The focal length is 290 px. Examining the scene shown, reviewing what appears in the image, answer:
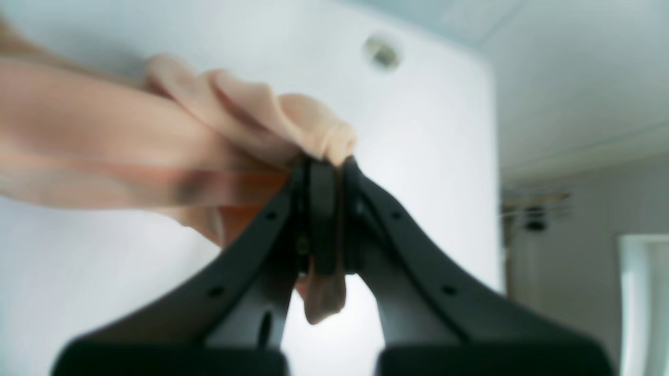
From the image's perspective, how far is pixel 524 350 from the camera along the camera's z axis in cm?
3.8

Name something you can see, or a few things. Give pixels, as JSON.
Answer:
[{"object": "T-shirt", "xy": [250, 120]}]

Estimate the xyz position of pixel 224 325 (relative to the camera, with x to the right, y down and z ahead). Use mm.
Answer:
(-20, 25, 52)

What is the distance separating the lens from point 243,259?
0.069 m

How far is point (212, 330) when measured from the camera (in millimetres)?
49

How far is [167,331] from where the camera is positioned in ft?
0.158

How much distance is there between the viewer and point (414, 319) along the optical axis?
63 mm

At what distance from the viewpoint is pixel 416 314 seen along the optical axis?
0.204ft

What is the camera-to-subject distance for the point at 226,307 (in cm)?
5.4

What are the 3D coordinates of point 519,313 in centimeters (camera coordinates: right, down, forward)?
(3.4, 2.3, 5.3)

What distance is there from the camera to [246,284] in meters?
0.061
